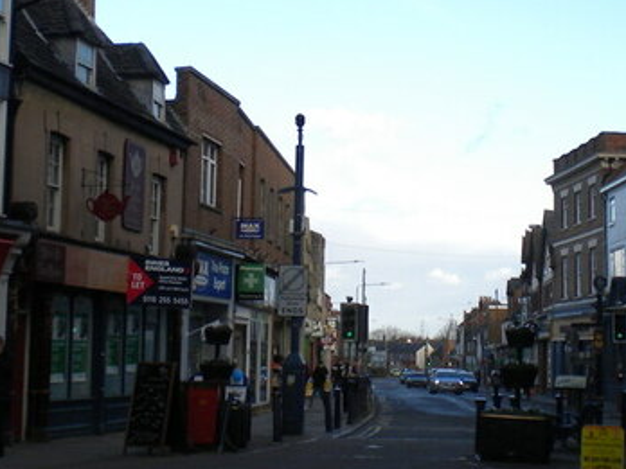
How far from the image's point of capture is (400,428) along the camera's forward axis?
106 feet

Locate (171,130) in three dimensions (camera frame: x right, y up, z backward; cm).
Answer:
(-329, 245, -3225)

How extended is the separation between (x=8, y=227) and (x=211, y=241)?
13817 millimetres

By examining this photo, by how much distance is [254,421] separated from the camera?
34.7 metres

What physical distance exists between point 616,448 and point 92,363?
49.3ft

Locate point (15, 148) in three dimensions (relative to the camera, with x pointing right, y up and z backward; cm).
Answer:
(-521, 152, -2436)

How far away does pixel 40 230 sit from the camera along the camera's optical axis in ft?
83.1

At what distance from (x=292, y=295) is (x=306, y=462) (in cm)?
778

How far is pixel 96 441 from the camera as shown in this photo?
85.0 feet

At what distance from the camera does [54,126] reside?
85.7ft

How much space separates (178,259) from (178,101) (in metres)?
5.02

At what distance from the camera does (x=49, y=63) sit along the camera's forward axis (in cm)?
2658

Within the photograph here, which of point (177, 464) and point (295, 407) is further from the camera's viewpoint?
point (295, 407)

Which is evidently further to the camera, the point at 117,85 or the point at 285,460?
the point at 117,85

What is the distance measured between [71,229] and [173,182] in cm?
636

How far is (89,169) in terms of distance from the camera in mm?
27634

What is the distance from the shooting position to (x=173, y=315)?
3342cm

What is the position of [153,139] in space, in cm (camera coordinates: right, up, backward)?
(-363, 218, -3154)

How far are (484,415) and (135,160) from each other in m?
11.6

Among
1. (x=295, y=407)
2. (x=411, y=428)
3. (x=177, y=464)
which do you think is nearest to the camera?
(x=177, y=464)

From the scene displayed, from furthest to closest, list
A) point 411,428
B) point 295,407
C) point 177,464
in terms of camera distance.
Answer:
point 411,428
point 295,407
point 177,464

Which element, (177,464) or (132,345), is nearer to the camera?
(177,464)

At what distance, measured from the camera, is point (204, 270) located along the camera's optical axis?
35.8 metres
